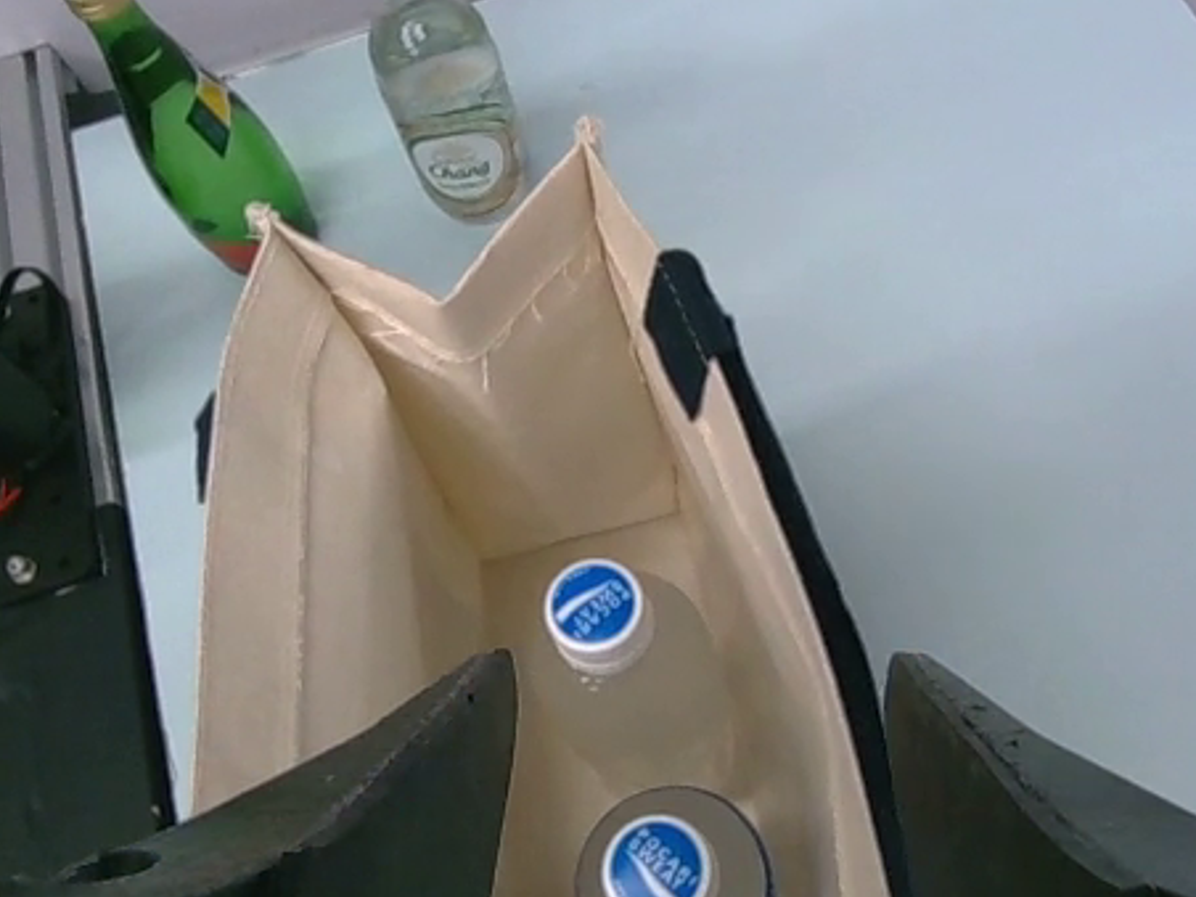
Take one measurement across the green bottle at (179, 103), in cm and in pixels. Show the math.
True span ≈ 5.0 cm
Opposite edges: (132, 135), (216, 79)
Span in the image = sqrt((216 - 132)^2 + (135 - 79)^2) = 101 px
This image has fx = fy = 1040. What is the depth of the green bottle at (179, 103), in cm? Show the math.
Distance from the camera = focal length * true span / span in the image = 1040 * 5.0 / 101 = 51.5 cm
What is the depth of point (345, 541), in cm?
31.6
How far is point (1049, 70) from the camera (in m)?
0.639
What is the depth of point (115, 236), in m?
0.633
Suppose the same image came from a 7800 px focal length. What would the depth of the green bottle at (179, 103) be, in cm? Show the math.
Distance from the camera = focal length * true span / span in the image = 7800 * 5.0 / 101 = 386.1 cm
